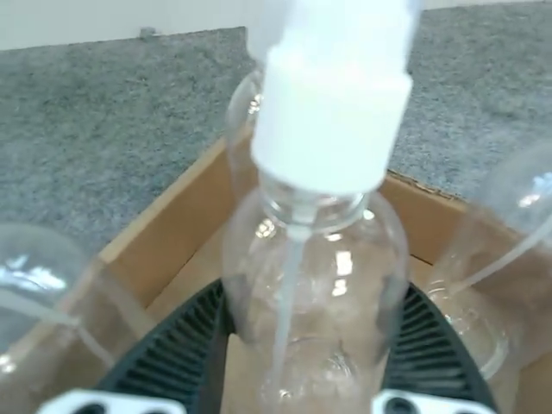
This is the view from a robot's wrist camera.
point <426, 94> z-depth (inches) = 9.7
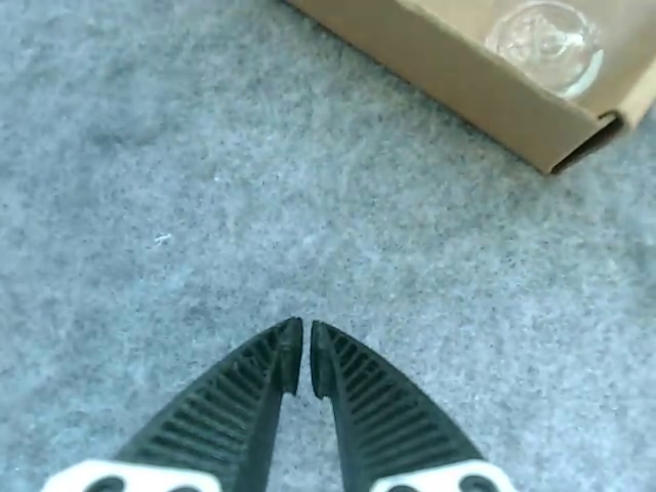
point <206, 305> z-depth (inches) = 5.8
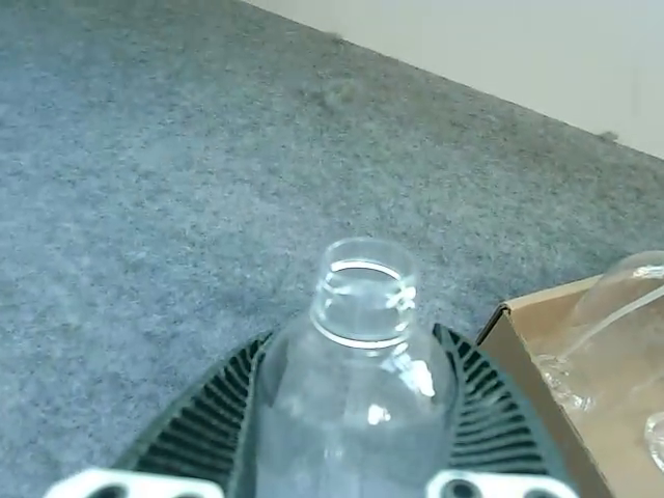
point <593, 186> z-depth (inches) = 14.0
